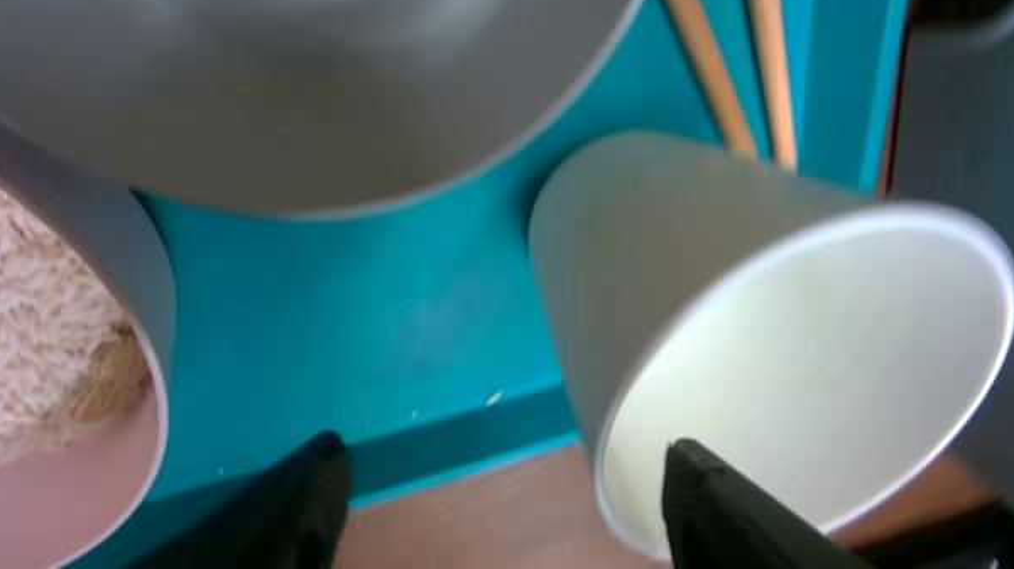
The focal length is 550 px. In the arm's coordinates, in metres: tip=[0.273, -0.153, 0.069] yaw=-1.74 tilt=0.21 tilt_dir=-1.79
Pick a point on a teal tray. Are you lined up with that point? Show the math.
Teal tray: pixel (362, 331)
Going straight down, the gripper lands at: (453, 268)
Gap right in the image ≈ -0.027 m
Gap up in the image ≈ -0.019 m
Image right, in the arm's axes = (cos(yaw), sin(yaw)) = (cos(-1.74), sin(-1.74)) = (-0.168, -0.986)
Image up, in the arm's axes = (-sin(yaw), cos(yaw)) = (0.986, -0.168)
Move = gap right * image right + gap up * image up = -0.027 * (-0.168, -0.986) + (-0.019) * (0.986, -0.168) = (-0.014, 0.030) m
New position = tip + move = (0.273, -0.153) + (-0.014, 0.030) = (0.259, -0.123) m
Distance to move = sqrt((-0.014)^2 + 0.030^2) = 0.033 m
Lined up (within 0.02 m)? 0.033 >= 0.02, so no
